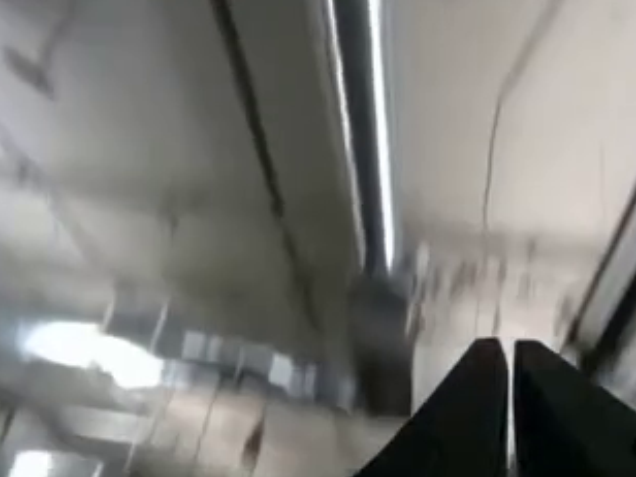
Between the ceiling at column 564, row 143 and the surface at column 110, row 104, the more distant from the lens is the surface at column 110, row 104.
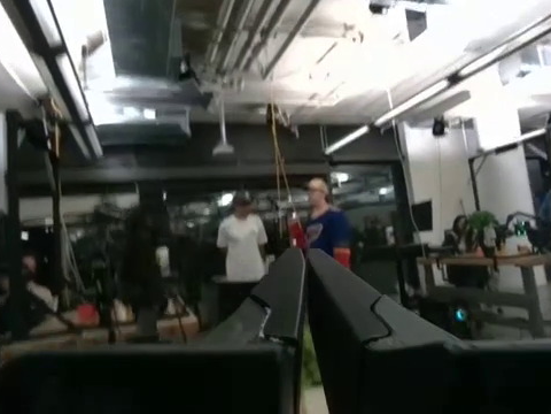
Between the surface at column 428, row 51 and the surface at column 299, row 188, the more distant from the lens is the surface at column 299, row 188.
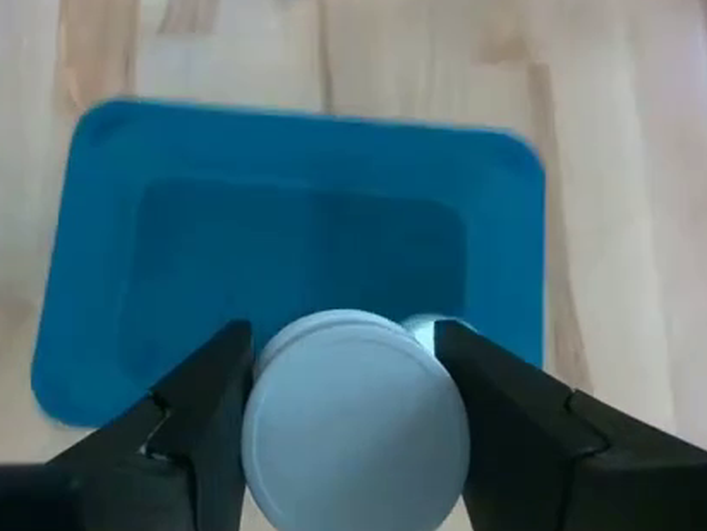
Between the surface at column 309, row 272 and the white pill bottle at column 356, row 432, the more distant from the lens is the surface at column 309, row 272.
